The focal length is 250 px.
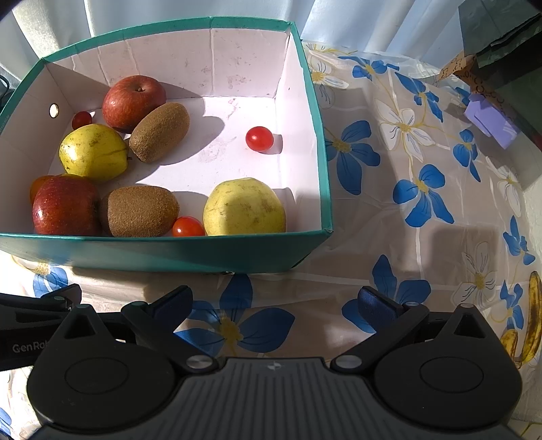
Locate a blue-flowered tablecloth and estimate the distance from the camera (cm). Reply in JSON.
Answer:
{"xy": [423, 190], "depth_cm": 26.1}

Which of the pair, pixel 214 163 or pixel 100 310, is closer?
pixel 100 310

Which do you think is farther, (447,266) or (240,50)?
(447,266)

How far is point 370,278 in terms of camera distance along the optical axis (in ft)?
0.71

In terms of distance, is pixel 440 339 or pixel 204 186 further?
pixel 204 186

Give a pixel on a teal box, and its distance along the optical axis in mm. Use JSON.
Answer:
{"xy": [169, 252], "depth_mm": 122}

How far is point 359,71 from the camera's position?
0.31 m

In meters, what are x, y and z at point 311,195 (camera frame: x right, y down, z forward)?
(0.021, -0.019, 0.141)

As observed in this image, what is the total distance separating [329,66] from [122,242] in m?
0.36

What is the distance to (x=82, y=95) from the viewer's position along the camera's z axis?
0.693 ft

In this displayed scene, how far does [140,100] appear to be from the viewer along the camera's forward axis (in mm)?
196

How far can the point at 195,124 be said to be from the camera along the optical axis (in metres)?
0.25

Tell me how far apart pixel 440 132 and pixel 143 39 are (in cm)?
41.0

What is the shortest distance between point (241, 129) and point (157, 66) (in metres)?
0.12

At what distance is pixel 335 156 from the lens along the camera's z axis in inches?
10.06

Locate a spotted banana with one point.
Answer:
(528,325)

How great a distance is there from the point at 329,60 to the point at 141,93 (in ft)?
0.90

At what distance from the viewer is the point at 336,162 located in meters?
0.25

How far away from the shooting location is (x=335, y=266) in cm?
21.5

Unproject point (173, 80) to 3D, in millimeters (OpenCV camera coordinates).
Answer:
(-111, -164, 230)

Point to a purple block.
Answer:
(490, 120)
